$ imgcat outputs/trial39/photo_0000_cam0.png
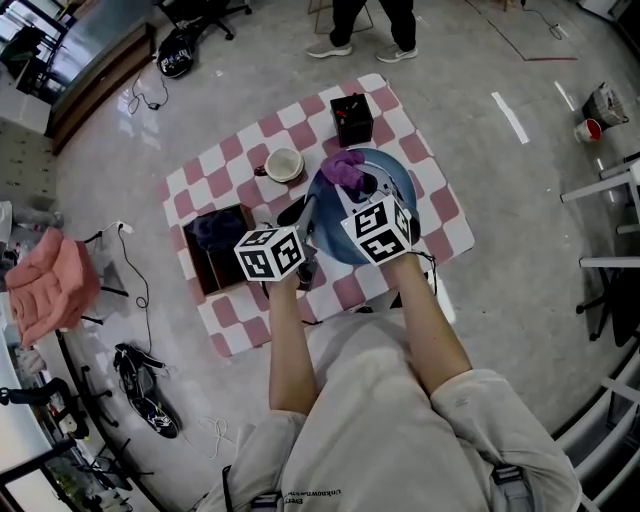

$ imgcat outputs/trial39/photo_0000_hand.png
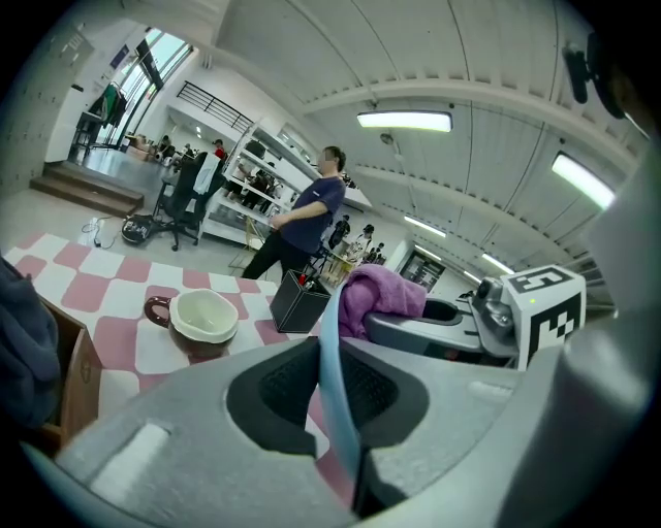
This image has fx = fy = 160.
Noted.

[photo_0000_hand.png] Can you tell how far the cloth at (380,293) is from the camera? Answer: 0.5 ft
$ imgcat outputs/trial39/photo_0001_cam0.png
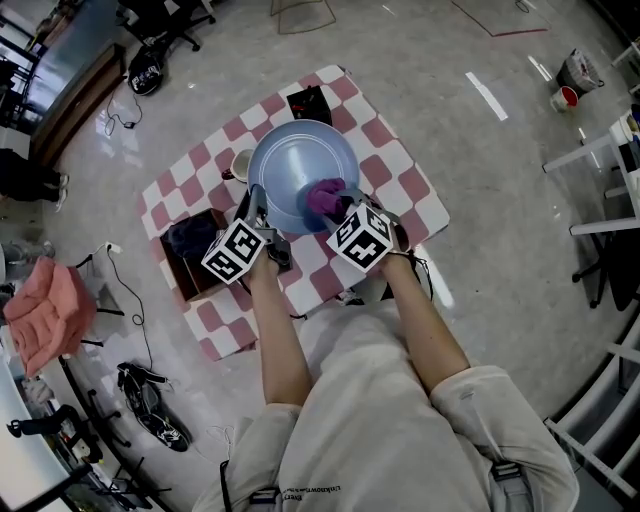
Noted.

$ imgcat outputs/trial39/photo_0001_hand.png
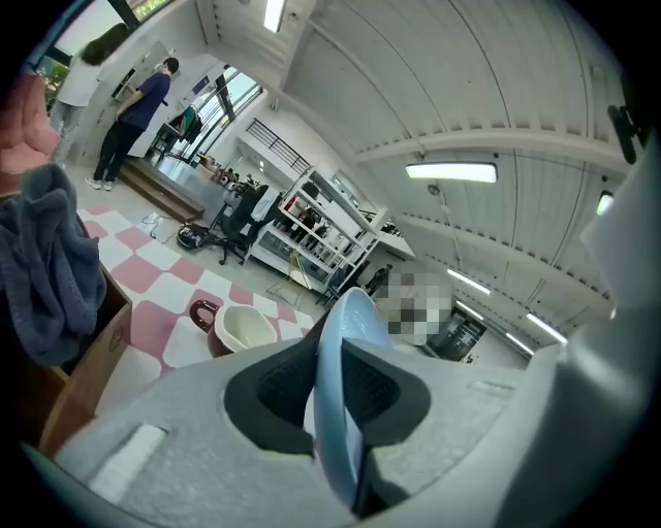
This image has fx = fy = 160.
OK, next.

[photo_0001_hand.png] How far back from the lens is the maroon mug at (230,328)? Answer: 0.6 ft
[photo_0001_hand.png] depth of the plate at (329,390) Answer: 0.3 ft
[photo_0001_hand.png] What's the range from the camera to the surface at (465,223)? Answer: 7.2 ft
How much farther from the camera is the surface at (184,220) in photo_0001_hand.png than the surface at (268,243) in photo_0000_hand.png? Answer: 1.5 ft
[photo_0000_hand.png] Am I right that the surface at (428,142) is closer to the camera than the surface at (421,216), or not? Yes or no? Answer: Yes
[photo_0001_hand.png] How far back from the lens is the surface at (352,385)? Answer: 0.3 ft
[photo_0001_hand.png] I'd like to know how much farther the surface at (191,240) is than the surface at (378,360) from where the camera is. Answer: 4.5 ft
